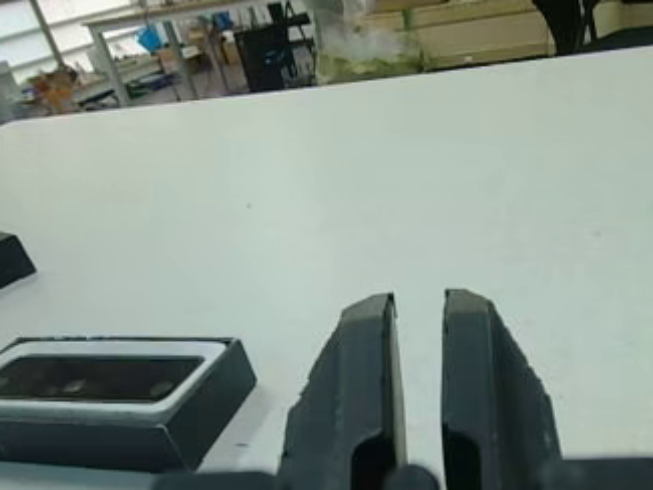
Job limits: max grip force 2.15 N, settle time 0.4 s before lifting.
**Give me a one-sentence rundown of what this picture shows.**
A dark two-finger gripper is over a white tabletop with a black, white-rimmed box at lower left, and a cluttered room with furniture and bags lies beyond.

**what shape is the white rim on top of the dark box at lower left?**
It's a rectangle with rounded corners.

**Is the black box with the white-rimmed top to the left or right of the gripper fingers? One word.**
Left

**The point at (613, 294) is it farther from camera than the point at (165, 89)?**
No.

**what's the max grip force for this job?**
2.15 N

